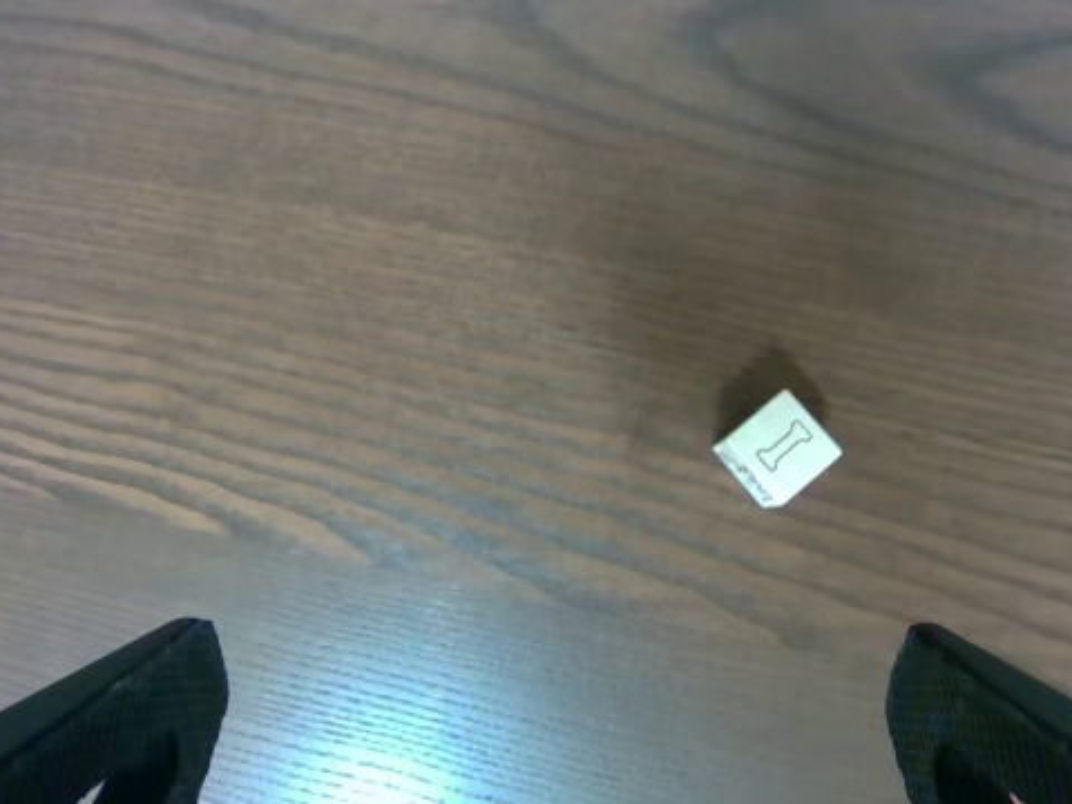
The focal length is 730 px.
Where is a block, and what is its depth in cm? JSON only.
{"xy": [780, 450], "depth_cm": 25.6}
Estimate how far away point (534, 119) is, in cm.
31.6
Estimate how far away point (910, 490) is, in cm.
28.1
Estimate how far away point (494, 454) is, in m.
0.292
